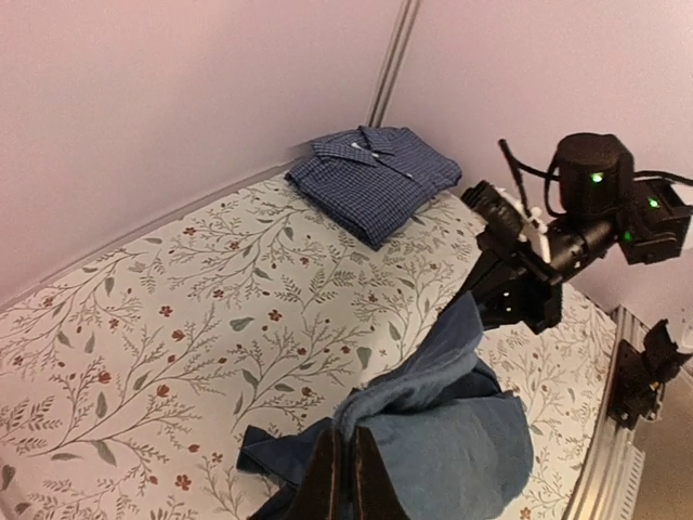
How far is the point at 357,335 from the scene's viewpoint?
1.560 feet

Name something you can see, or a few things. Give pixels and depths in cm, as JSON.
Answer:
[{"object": "folded checked shirt", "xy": [374, 179], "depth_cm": 63.7}]

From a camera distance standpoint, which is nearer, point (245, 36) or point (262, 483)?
point (262, 483)

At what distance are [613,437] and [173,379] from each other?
0.643 meters

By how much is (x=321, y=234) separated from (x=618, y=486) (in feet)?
2.059

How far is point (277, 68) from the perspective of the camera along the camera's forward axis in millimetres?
538

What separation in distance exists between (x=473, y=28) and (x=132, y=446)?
2.867 ft

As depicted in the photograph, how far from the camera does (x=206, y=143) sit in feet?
1.734

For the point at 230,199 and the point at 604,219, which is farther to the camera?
the point at 230,199

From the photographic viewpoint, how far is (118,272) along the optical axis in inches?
17.52

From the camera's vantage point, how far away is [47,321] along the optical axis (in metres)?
0.364

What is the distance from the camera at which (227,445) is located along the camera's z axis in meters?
0.339

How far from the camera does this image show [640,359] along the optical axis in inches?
19.23

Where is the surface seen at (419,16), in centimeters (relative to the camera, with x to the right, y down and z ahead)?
(16.6, -51.9, 67.9)

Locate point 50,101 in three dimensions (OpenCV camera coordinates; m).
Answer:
(-0.322, -0.169, 0.293)

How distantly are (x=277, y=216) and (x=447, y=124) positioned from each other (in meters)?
0.444

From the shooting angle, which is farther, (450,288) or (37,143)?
(450,288)

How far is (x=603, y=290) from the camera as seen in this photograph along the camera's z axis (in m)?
0.690
